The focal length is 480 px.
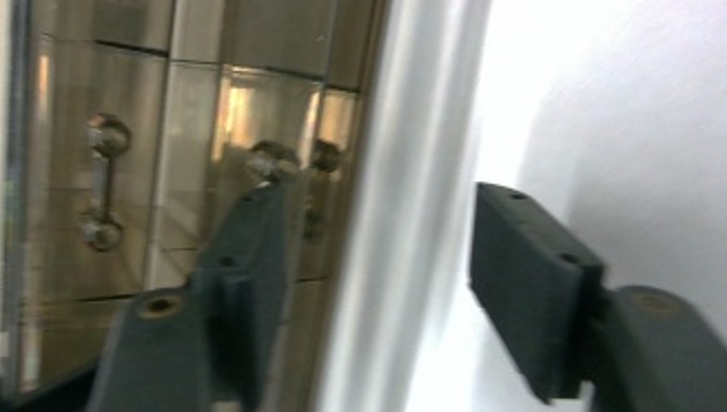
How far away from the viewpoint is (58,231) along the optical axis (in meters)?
0.123

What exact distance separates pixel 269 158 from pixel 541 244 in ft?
0.319

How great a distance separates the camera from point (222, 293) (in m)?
0.071

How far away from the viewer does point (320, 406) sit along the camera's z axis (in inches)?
7.80

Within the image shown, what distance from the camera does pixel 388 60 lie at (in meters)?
0.169

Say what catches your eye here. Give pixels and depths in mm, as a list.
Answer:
- small metal handle (103, 182): 124 mm

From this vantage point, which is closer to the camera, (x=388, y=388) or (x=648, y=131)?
(x=648, y=131)

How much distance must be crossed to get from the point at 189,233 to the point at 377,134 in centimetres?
7.4

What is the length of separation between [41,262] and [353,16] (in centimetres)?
11.9

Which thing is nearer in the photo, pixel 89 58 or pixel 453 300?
pixel 89 58

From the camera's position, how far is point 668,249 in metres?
0.104

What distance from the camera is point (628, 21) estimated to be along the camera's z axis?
10.9 centimetres

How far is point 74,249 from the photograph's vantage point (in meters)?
0.126

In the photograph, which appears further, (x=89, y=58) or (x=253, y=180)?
(x=253, y=180)

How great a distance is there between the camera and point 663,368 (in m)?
0.057

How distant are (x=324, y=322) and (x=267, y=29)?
0.112 m

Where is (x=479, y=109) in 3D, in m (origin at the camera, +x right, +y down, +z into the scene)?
(0.033, -0.028, 0.140)

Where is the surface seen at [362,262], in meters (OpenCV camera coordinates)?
(-0.001, 0.021, 0.179)
